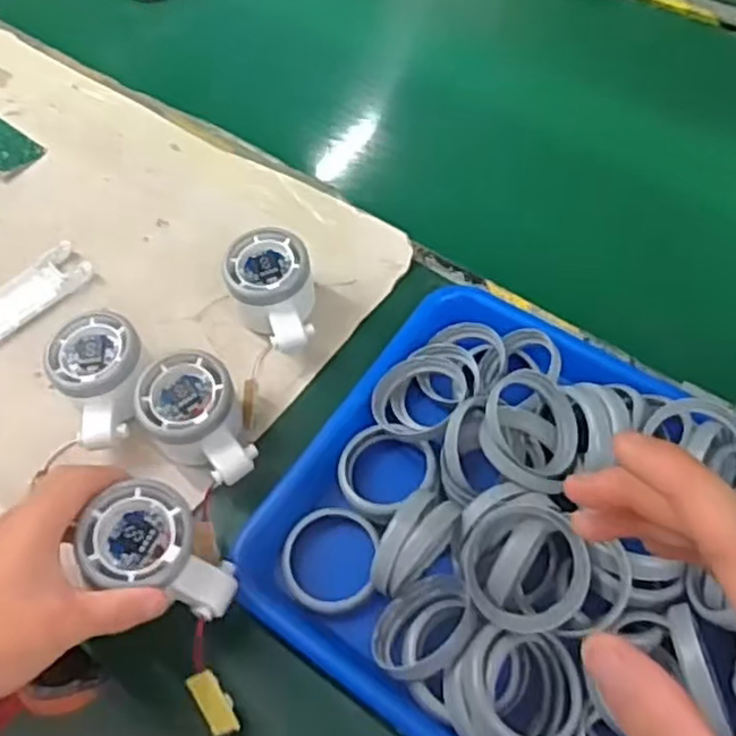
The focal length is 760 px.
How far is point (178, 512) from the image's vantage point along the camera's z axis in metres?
0.40

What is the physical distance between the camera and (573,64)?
2.652 feet

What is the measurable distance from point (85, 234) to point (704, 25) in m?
0.60

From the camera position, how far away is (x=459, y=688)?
37.7 cm

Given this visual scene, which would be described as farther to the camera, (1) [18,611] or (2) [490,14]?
(2) [490,14]

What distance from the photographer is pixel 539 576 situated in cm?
42.9

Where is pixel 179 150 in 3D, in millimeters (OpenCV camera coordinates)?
(-157, -181, 611)

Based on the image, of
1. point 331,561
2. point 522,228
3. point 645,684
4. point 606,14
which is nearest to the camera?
point 645,684

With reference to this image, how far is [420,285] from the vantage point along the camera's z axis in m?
0.53

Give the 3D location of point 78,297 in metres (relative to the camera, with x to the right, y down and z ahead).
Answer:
(-0.209, -0.051, 0.540)

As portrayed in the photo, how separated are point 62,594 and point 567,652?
239 mm

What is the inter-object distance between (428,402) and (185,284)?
19.7cm

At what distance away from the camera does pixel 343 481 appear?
452mm

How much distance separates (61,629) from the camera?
1.092 feet

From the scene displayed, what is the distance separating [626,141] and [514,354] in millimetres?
432

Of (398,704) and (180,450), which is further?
(180,450)

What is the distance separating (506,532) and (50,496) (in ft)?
0.72

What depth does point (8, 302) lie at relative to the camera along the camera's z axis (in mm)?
534

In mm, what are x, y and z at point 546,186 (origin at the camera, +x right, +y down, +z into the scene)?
(217, -221, 907)

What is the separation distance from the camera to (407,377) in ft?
1.58

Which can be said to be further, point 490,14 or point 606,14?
point 490,14

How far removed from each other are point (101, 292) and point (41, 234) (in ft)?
0.26

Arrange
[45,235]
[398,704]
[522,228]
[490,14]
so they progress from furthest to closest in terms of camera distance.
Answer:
1. [522,228]
2. [490,14]
3. [45,235]
4. [398,704]
